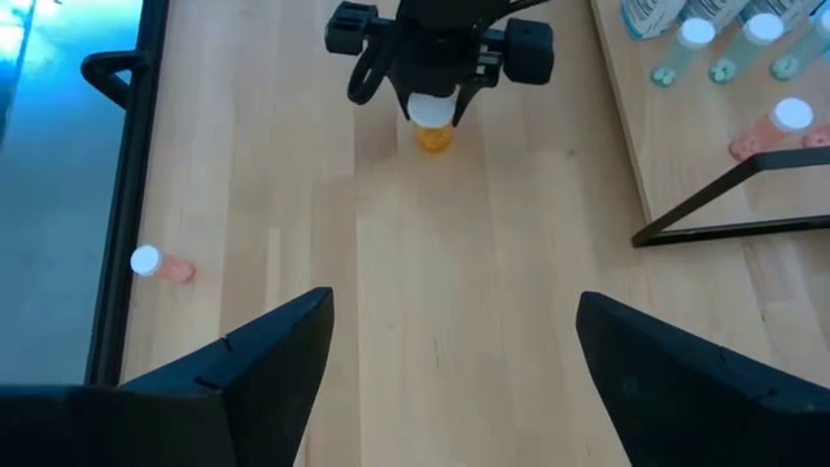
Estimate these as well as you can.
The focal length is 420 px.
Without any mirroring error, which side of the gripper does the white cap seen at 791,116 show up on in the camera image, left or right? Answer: right
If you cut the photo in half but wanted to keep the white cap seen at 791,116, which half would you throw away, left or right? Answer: left
